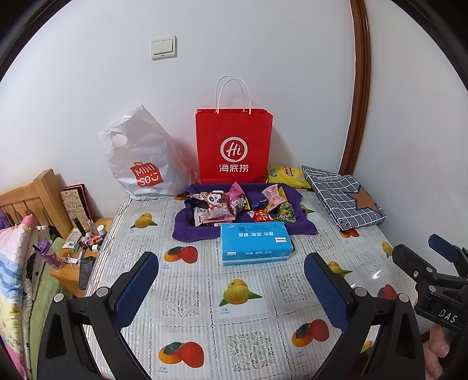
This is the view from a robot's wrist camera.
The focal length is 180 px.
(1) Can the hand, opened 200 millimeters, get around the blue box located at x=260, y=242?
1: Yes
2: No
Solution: 1
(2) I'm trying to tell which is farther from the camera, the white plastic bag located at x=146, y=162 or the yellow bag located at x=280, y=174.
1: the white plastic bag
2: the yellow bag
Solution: 2
